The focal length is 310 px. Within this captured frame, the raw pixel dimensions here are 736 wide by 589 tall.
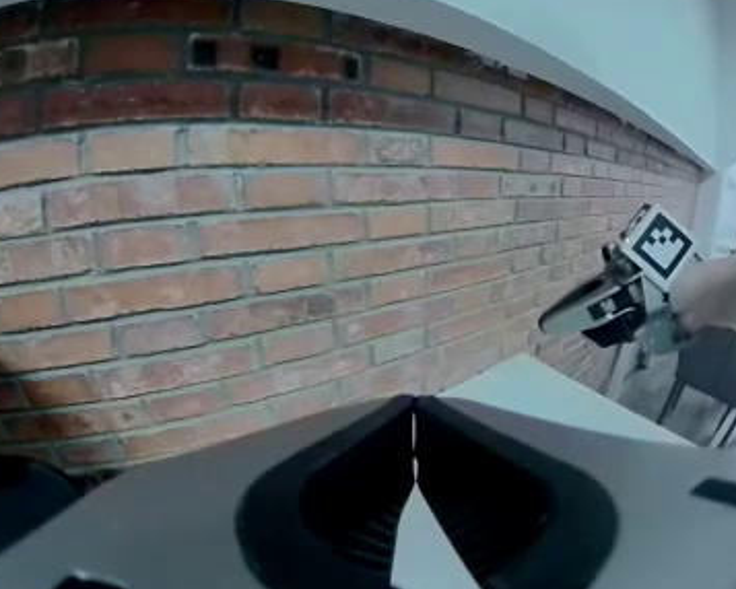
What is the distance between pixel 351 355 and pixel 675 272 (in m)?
0.479

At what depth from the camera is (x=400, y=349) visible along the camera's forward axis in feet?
1.947

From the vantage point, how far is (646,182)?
0.963 metres

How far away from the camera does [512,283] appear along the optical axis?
69.5cm

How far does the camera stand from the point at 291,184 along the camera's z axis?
1.323 ft

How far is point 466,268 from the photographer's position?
1.987ft

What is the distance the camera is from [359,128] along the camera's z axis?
41.4cm

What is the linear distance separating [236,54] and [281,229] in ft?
0.781

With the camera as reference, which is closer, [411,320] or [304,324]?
[304,324]

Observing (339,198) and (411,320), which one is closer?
(339,198)

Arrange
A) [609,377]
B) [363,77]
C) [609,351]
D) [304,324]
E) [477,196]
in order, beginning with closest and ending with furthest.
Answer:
[363,77] → [304,324] → [477,196] → [609,351] → [609,377]

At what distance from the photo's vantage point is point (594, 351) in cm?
115.0

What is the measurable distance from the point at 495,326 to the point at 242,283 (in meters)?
0.573

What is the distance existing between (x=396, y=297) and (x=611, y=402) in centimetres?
57.5

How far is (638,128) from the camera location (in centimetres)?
80.4

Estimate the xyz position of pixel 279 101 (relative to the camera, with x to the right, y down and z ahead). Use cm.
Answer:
(-12.1, -24.7, 35.4)

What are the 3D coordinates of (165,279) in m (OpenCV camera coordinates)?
(-0.263, -0.014, 0.374)

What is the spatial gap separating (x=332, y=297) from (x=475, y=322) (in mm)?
350

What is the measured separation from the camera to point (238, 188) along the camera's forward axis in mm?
375

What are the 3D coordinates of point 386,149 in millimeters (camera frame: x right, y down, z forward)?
(26, -223, 443)

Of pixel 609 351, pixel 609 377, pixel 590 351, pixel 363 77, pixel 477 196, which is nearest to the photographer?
pixel 363 77

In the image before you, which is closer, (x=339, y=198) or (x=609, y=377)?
(x=339, y=198)

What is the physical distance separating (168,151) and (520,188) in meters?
0.650
